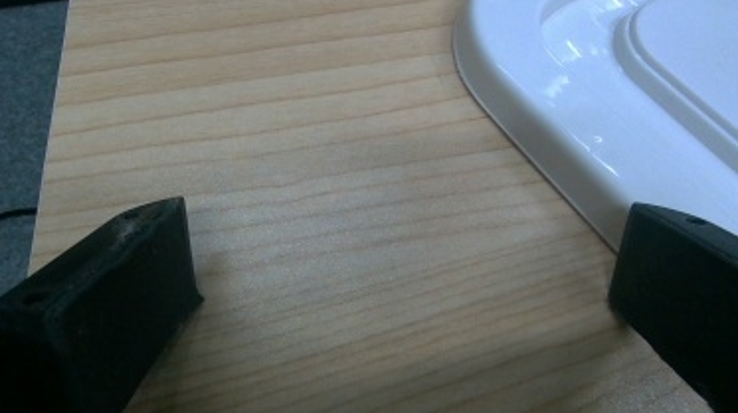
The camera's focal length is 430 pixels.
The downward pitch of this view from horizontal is 66°.
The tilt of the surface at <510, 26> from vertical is 88°.
